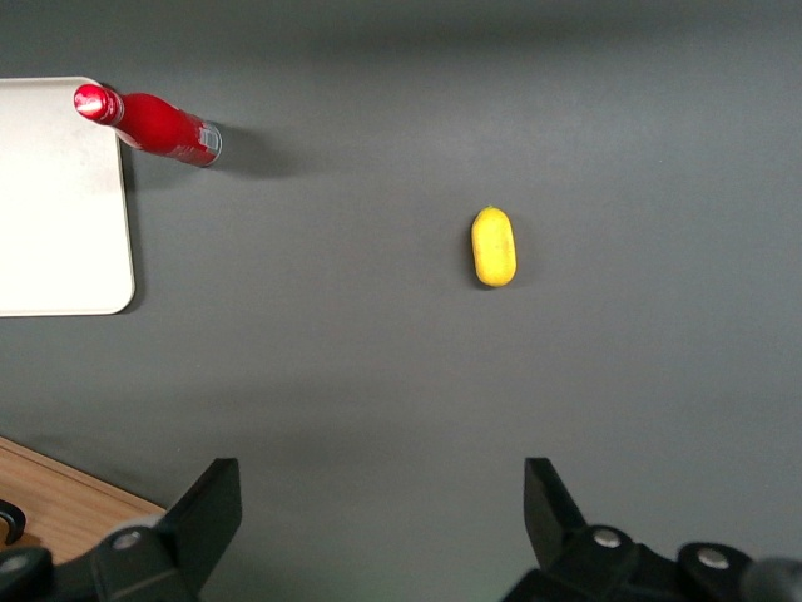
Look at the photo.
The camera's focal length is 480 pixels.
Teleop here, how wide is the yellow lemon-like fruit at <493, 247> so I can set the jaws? Just about 1.8 inches.
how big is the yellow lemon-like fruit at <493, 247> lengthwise It measures roughly 3.4 inches.
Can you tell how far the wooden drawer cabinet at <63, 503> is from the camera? I'd estimate 22.7 inches.
